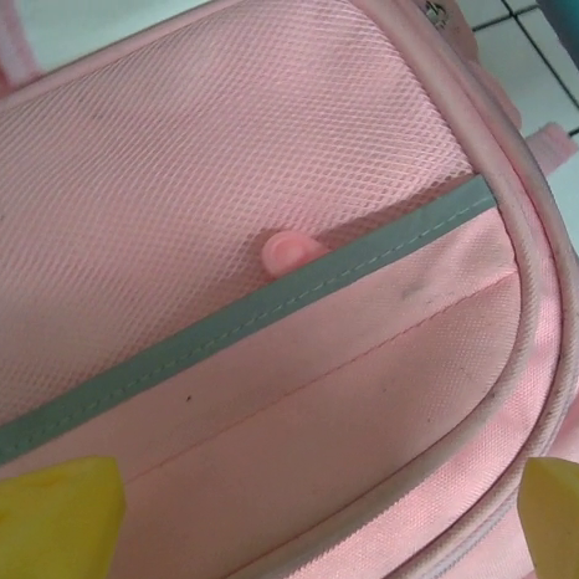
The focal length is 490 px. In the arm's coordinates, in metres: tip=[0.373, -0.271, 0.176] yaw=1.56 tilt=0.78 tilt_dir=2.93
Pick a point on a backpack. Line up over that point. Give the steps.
Backpack: at (249, 255)
Where the gripper would land: (298, 474)
Gap right in the image ≈ -0.014 m
Gap up in the image ≈ 0.055 m
Image right, in the arm's axes = (cos(yaw), sin(yaw)) = (cos(1.56), sin(1.56)) = (0.011, 1.000)
Image up, in the arm's axes = (-sin(yaw), cos(yaw)) = (-1.000, 0.011)
Move = gap right · image right + gap up · image up = -0.014 · (0.011, 1.000) + 0.055 · (-1.000, 0.011) = (-0.055, -0.013) m
New position = tip + move = (0.373, -0.271) + (-0.055, -0.013) = (0.318, -0.284) m
Distance to move = √((-0.055)² + (-0.013)²) = 0.057 m
Lined up already (within 0.02 m)? 0.057 ≥ 0.02, so no
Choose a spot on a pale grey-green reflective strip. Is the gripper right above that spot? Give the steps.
Pale grey-green reflective strip: at (414, 230)
Where the gripper would land: (298, 474)
Gap right in the image ≈ 0.026 m
Gap up in the image ≈ 0.059 m
Image right, in the arm's axes = (cos(yaw), sin(yaw)) = (cos(1.56), sin(1.56)) = (0.011, 1.000)
Image up, in the arm's axes = (-sin(yaw), cos(yaw)) = (-1.000, 0.011)
Move = gap right · image right + gap up · image up = 0.026 · (0.011, 1.000) + 0.059 · (-1.000, 0.011) = (-0.059, 0.027) m
New position = tip + move = (0.373, -0.271) + (-0.059, 0.027) = (0.314, -0.244) m
Distance to move = √((-0.059)² + 0.027²) = 0.065 m
Lined up (within 0.02 m)? 0.065 ≥ 0.02, so no
